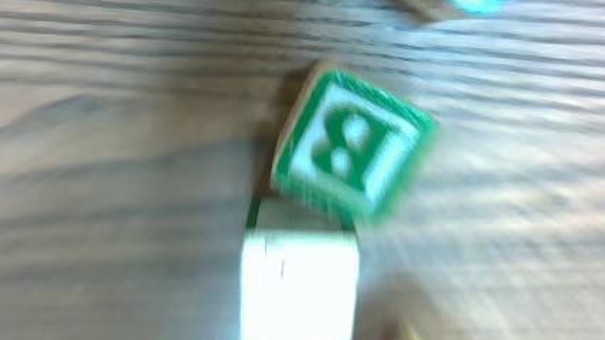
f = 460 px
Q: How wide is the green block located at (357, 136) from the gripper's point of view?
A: 3 centimeters
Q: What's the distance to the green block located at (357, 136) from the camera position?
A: 11 centimeters
